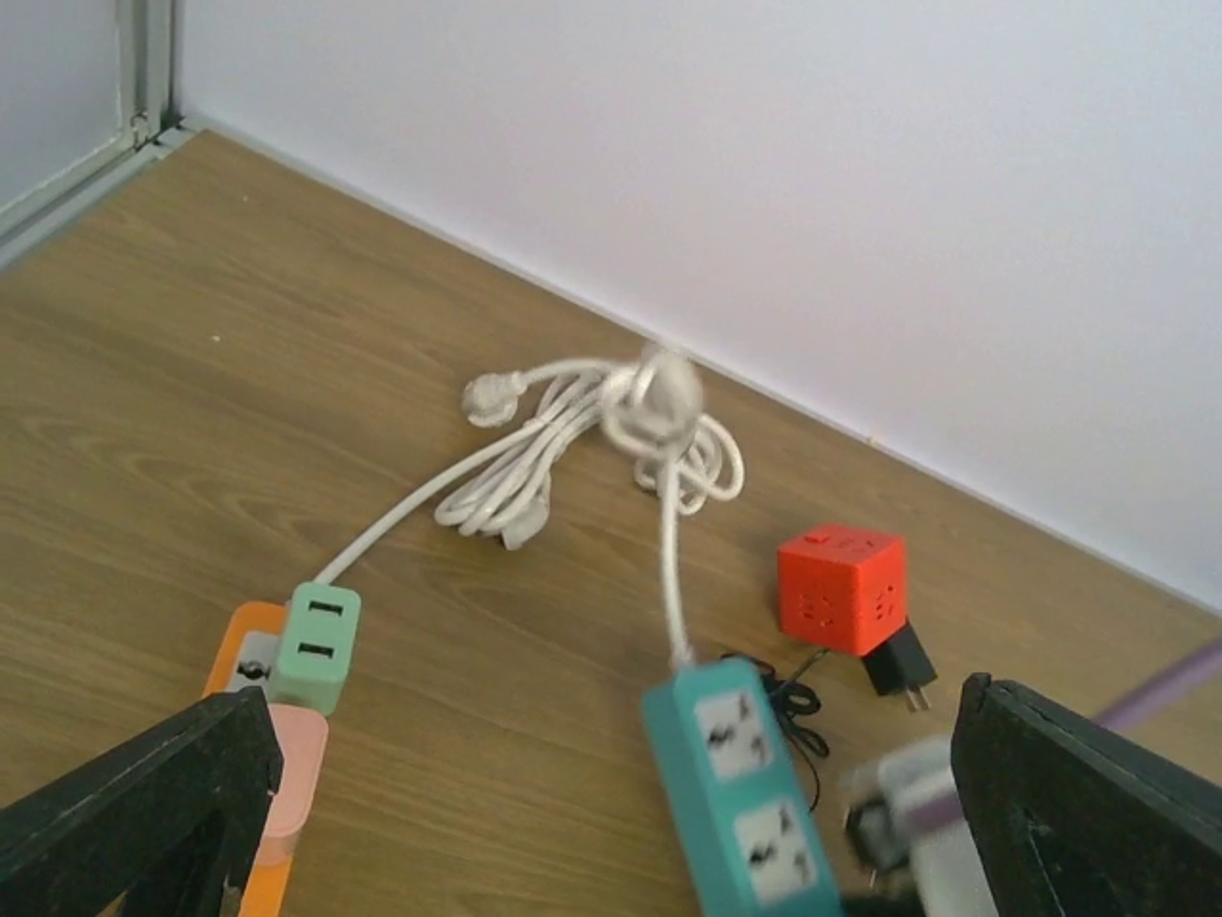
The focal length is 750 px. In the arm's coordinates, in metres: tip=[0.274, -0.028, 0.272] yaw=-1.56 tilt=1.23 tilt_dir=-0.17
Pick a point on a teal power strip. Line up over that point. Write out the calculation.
Teal power strip: pixel (757, 860)
Going straight down, the gripper lands: below the image
Gap right in the image ≈ 0.163 m
Gap up in the image ≈ 0.050 m
Image right, in the arm's axes = (cos(yaw), sin(yaw)) = (cos(-1.56), sin(-1.56)) = (0.011, -1.000)
Image up, in the arm's axes = (-sin(yaw), cos(yaw)) = (1.000, 0.011)
Move = gap right × image right + gap up × image up = 0.163 × (0.011, -1.000) + 0.050 × (1.000, 0.011) = (0.052, -0.162) m
Target = tip + move = (0.274, -0.028) + (0.052, -0.162) = (0.326, -0.190) m
Length of the move = √(0.052² + (-0.162)²) = 0.170 m
Already lined up (within 0.02 m)? 0.170 ≥ 0.02, so no
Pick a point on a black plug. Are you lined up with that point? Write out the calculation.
Black plug: pixel (898, 663)
Going straight down, the gripper lands: below the image
Gap right in the image ≈ 0.318 m
Gap up in the image ≈ 0.192 m
Image right, in the arm's axes = (cos(yaw), sin(yaw)) = (cos(-1.56), sin(-1.56)) = (0.011, -1.000)
Image up, in the arm's axes = (-sin(yaw), cos(yaw)) = (1.000, 0.011)
Move = gap right × image right + gap up × image up = 0.318 × (0.011, -1.000) + 0.192 × (1.000, 0.011) = (0.195, -0.316) m
Target = tip + move = (0.274, -0.028) + (0.195, -0.316) = (0.469, -0.344) m
Length of the move = √(0.195² + (-0.316)²) = 0.371 m
Lined up (within 0.02 m)? 0.371 ≥ 0.02, so no
